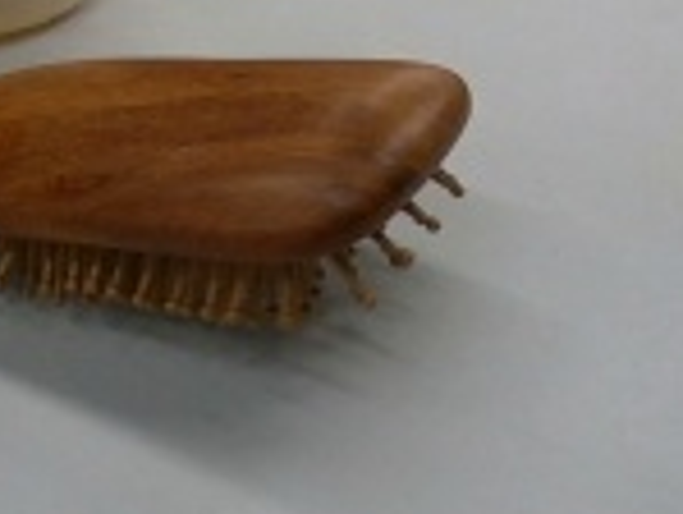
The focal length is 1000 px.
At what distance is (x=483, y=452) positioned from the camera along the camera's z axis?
19.2 cm

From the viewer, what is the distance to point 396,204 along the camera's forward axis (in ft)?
0.625

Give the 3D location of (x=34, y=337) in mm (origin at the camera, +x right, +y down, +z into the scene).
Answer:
(-69, 18, 217)

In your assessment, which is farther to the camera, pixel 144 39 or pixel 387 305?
pixel 144 39

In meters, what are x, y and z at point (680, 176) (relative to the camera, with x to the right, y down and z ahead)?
(0.092, -0.022, 0.282)

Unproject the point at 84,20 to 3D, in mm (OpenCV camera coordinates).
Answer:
(-102, -93, 385)

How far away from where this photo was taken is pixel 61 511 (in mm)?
176

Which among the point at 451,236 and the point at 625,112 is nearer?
the point at 451,236

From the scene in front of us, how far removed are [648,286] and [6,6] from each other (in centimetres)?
24.8

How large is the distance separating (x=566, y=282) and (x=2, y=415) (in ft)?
0.429

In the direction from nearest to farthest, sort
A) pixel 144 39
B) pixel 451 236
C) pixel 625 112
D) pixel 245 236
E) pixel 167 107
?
pixel 245 236
pixel 167 107
pixel 451 236
pixel 625 112
pixel 144 39

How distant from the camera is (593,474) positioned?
187 millimetres

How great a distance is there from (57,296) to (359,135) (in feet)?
0.263

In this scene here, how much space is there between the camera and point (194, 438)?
0.632ft

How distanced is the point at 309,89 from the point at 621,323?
0.086 meters

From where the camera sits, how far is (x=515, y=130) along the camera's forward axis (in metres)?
0.305

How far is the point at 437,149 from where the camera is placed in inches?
7.83

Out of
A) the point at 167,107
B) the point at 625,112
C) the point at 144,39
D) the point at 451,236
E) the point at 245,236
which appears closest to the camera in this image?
the point at 245,236

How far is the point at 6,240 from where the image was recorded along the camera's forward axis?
221mm

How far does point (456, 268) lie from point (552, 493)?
0.073m

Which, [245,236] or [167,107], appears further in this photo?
[167,107]

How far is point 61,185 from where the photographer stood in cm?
20.0

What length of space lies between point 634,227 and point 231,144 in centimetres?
11.5
